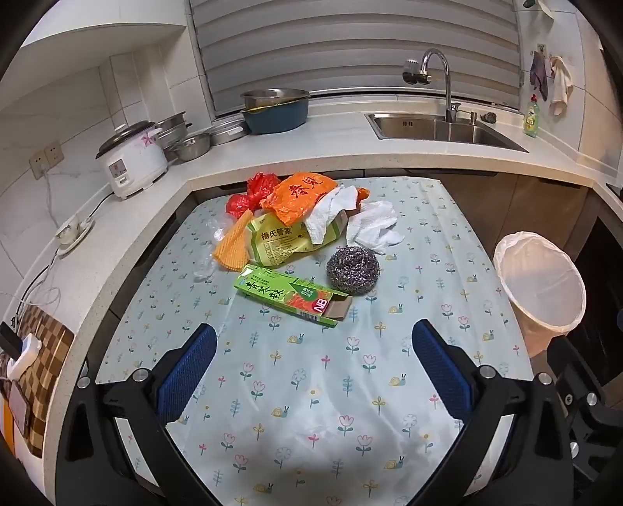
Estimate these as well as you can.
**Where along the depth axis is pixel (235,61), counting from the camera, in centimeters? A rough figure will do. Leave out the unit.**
83

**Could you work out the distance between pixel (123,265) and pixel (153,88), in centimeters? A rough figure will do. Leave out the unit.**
105

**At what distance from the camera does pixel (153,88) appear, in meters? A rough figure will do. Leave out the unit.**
0.80

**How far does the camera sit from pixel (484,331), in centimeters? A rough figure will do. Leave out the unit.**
24

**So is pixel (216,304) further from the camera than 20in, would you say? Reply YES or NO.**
NO.

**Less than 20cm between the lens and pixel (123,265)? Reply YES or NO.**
NO.

